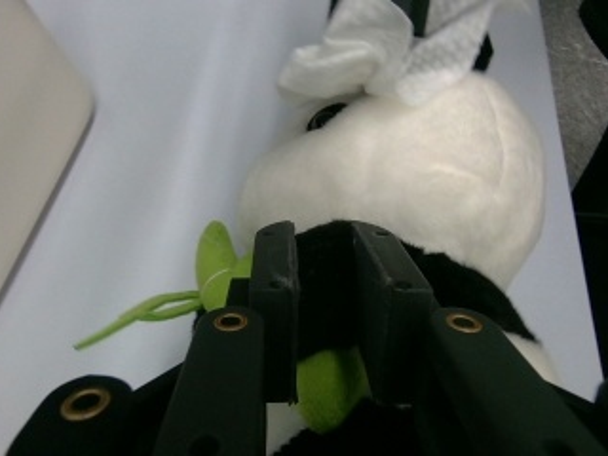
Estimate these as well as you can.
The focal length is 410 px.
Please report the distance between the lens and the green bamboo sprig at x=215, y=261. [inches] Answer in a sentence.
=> The z-distance from the camera to the green bamboo sprig at x=215, y=261 is 6.1in.
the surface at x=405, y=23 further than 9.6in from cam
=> No
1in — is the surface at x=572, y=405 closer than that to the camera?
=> No
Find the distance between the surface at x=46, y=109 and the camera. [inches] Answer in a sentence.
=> The distance from the camera to the surface at x=46, y=109 is 10.5in.
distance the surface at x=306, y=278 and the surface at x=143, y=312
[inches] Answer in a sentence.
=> The surface at x=306, y=278 and the surface at x=143, y=312 sit about 7.3in from each other.
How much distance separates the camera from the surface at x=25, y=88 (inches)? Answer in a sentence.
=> The photo places the surface at x=25, y=88 at a depth of 9.7in.
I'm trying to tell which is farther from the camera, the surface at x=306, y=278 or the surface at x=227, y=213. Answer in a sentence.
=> Of the surface at x=306, y=278 and the surface at x=227, y=213, the camera is farther from the surface at x=227, y=213.
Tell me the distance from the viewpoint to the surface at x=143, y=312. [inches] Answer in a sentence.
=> Along the camera's viewing axis, the surface at x=143, y=312 is 9.9in out.
